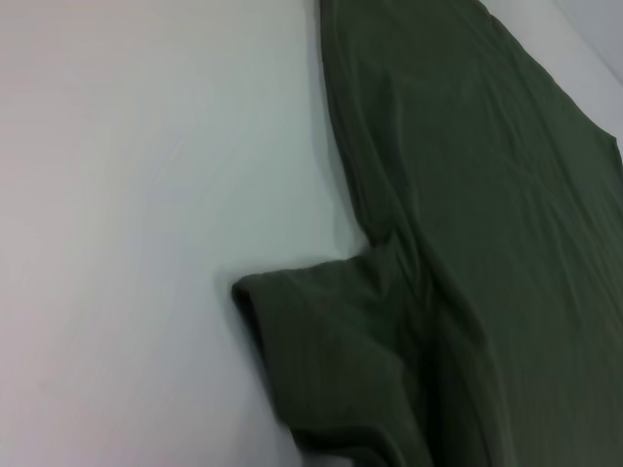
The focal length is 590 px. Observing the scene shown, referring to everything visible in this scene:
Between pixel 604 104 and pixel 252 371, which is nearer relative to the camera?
pixel 252 371

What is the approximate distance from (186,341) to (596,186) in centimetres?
53.4

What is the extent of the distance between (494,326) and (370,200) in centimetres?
9.9

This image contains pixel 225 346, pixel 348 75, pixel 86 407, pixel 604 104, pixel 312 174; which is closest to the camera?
pixel 86 407

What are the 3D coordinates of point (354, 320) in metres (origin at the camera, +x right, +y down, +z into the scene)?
(0.021, 0.035, 0.246)

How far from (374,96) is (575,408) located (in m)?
0.216

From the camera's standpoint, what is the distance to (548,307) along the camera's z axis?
0.385 metres

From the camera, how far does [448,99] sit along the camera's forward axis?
0.432 meters

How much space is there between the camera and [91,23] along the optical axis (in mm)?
220

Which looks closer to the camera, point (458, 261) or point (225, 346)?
point (225, 346)

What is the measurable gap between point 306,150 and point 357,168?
0.035 meters

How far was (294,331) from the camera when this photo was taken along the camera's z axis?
22.0 centimetres

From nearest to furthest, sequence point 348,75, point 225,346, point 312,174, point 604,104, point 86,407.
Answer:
point 86,407 → point 225,346 → point 312,174 → point 348,75 → point 604,104

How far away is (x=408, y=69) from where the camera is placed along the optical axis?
40.6 cm

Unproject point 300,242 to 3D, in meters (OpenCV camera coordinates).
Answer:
(-0.002, 0.003, 0.247)

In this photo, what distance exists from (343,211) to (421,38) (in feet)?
0.759

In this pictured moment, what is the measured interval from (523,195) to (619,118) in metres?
0.531

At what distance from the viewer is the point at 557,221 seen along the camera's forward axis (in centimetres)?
47.1

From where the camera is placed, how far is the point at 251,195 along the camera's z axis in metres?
0.239

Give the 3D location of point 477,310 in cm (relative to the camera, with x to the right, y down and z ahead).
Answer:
(8.8, 3.8, 30.5)

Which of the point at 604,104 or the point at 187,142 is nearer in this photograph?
the point at 187,142

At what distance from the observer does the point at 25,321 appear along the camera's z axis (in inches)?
6.09

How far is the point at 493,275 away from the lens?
0.351 meters
